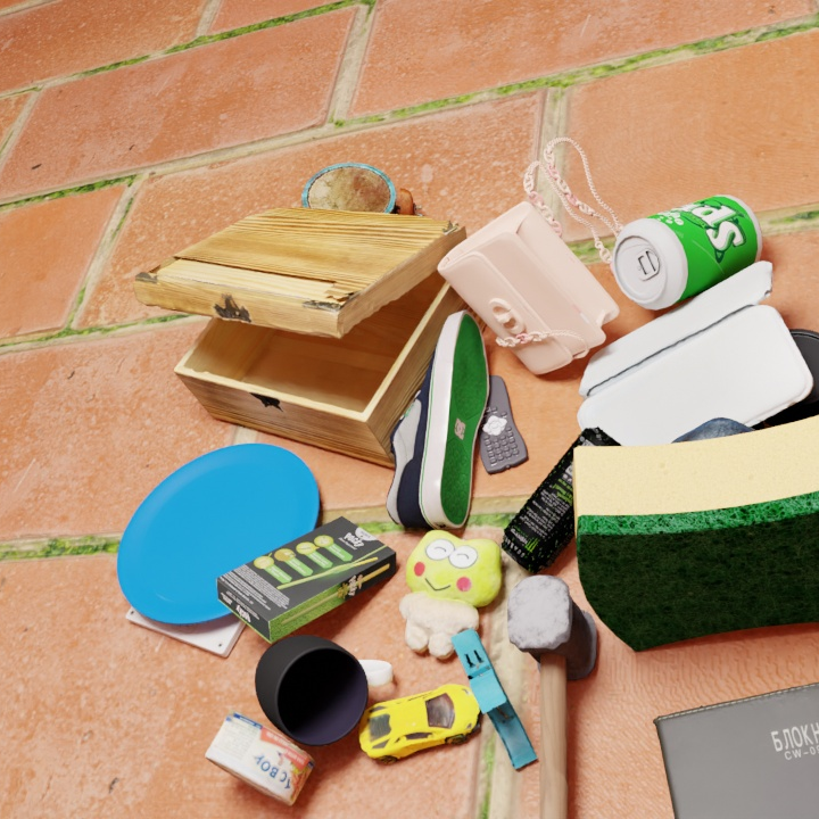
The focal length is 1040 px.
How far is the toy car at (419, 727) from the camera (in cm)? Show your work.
Edges: (358, 740), (479, 707)
Real size ≈ 10.5 cm
Apparent size = √((479 − 358)² + (740 − 707)²) = 125 px
Distance from the camera = focal length × real size / apparent size = 1040 × 10.5 / 125 = 87.4 cm
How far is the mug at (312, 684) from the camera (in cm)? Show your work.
Edges: (255, 688), (369, 689)
Real size ≈ 9.9 cm
Apparent size = √((369 − 255)² + (689 − 688)²) = 114 px
Distance from the camera = focal length × real size / apparent size = 1040 × 9.9 / 114 = 90.3 cm
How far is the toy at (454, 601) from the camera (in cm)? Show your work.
Edges: (441, 529), (441, 660)
Real size ≈ 11.6 cm
Apparent size = 660 − 529 = 131 px
Distance from the camera = focal length × real size / apparent size = 1040 × 11.6 / 131 = 92.1 cm
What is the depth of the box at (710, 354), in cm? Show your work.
Edges: (580, 426), (783, 319)
Real size ≈ 20.8 cm
Apparent size = √((783 − 580)² + (426 − 319)²) = 229 px
Distance from the camera = focal length × real size / apparent size = 1040 × 20.8 / 229 = 94.5 cm
